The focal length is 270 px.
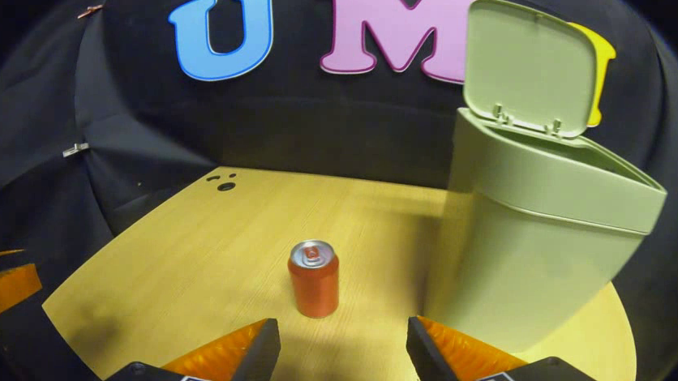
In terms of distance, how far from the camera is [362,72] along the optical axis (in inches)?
19.39

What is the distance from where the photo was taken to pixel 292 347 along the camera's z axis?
275mm

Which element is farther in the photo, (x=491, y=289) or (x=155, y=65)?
(x=155, y=65)

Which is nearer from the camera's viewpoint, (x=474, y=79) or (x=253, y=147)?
(x=474, y=79)

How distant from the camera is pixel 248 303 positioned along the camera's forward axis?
342mm

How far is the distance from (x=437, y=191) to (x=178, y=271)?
648 millimetres

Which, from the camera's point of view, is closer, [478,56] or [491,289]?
[491,289]

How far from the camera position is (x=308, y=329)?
0.997 feet

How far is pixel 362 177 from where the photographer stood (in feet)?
2.311

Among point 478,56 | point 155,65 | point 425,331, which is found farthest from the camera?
point 155,65

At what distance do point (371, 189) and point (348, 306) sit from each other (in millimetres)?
401

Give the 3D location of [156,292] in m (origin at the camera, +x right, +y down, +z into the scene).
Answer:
(-0.322, 0.191, 0.335)

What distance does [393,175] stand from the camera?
67.5cm

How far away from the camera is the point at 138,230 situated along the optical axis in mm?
499

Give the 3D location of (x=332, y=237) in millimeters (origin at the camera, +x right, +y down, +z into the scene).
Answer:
(-12, 103, 499)

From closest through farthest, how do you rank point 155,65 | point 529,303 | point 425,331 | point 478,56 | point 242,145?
point 425,331 → point 529,303 → point 478,56 → point 155,65 → point 242,145

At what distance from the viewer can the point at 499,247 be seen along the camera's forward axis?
0.169 metres

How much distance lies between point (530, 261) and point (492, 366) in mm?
132

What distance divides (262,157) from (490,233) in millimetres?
671

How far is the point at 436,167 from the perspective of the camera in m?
0.619

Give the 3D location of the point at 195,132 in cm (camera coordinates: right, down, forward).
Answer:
(-43.7, -21.3, 69.5)

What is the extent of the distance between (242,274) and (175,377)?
0.369 m

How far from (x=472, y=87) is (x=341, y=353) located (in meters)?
0.416
